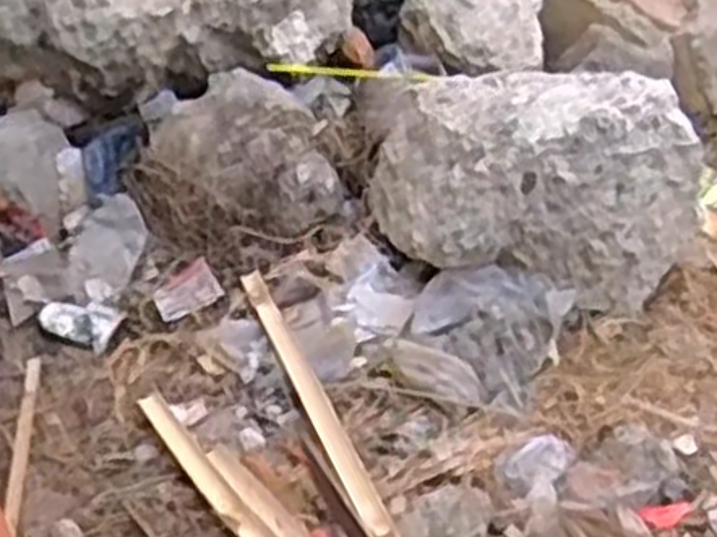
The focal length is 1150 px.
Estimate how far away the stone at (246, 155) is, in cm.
139.1
